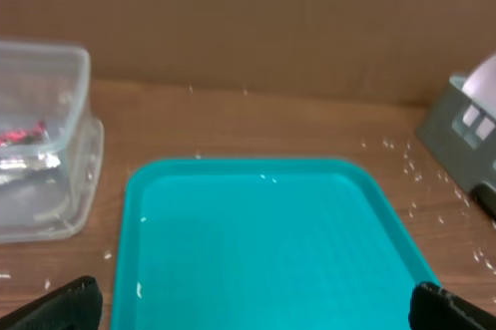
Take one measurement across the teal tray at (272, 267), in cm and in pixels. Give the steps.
Physical span: about 30.4 cm
Edge pixels: (118, 259), (423, 259)
Span in pixels = 423 - 118 = 305 px
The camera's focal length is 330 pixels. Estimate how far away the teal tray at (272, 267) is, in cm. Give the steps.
Distance = focal length * physical span / span in pixels = 330 * 30.4 / 305 = 32.9 cm
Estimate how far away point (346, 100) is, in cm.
61.9
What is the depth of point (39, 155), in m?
0.239
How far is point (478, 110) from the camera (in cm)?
46.0
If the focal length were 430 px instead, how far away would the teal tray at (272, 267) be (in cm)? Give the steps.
Distance = focal length * physical span / span in pixels = 430 * 30.4 / 305 = 42.9 cm
